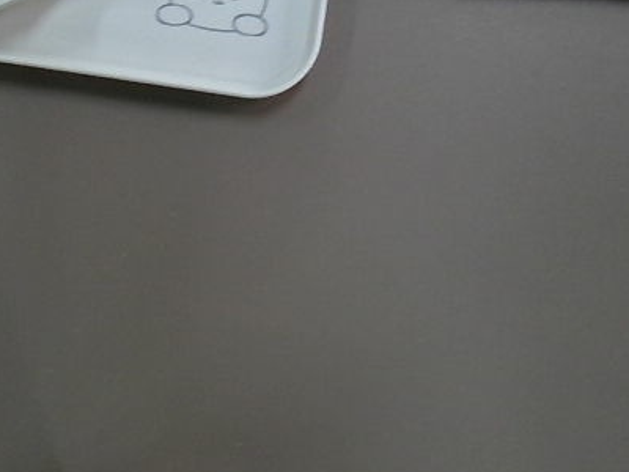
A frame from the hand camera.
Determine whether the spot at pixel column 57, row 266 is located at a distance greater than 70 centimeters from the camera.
No.

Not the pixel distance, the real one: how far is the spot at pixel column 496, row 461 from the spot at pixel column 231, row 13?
26.4 centimeters.

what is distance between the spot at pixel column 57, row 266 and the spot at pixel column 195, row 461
12.2 centimeters.

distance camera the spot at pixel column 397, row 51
38.3 centimeters.

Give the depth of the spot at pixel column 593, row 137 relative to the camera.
38.5 centimeters.

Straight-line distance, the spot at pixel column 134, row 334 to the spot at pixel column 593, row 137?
25.6 centimeters.

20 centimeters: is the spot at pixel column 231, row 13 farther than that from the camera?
Yes.

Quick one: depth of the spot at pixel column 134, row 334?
36.9 centimeters.

